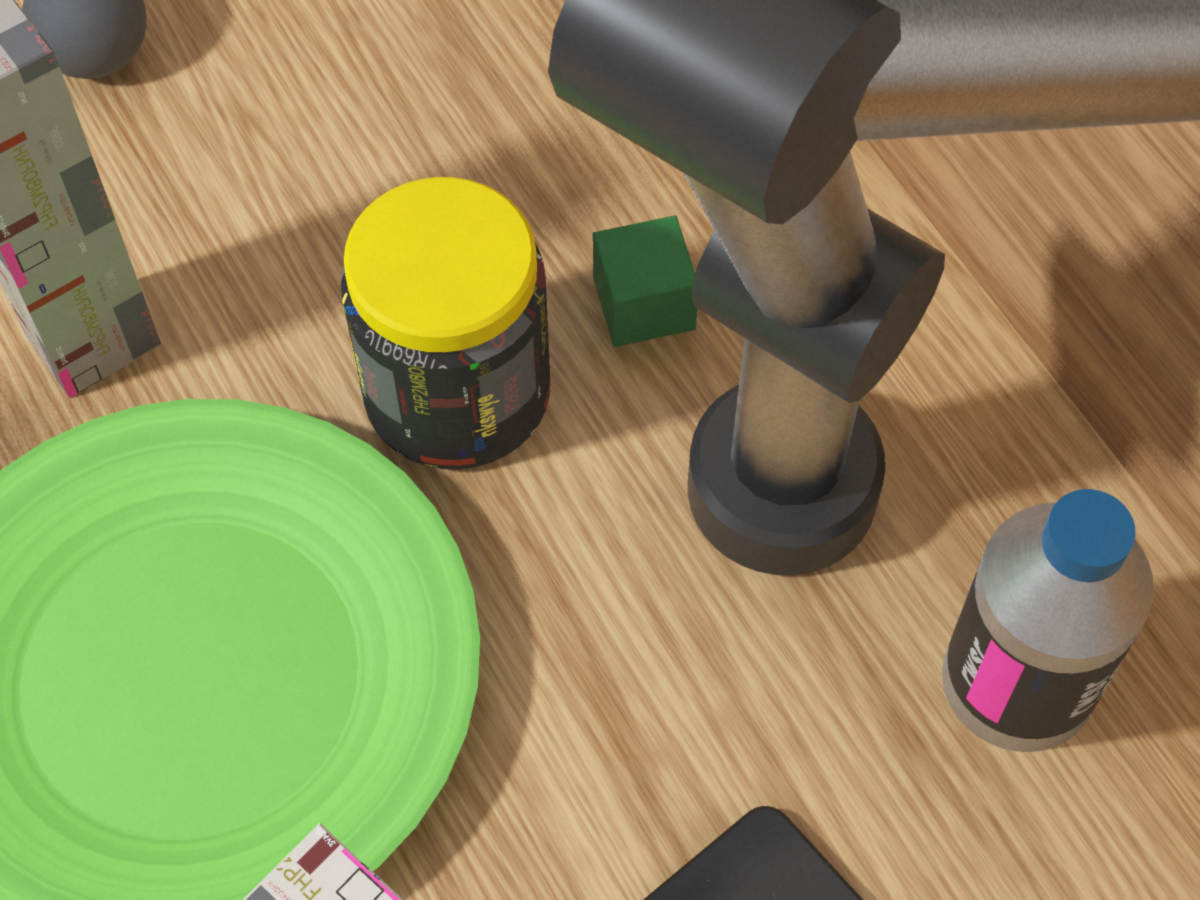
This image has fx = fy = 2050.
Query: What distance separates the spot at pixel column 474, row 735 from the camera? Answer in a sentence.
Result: It's about 821 millimeters away.
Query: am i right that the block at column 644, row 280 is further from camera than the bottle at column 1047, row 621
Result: yes
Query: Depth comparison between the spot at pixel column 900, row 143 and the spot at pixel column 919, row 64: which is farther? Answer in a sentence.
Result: That would be the spot at pixel column 900, row 143.
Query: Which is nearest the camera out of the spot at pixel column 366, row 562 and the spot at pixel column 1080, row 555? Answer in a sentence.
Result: I'd say the spot at pixel column 1080, row 555.
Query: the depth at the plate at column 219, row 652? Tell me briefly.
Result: Maybe 834 millimeters.
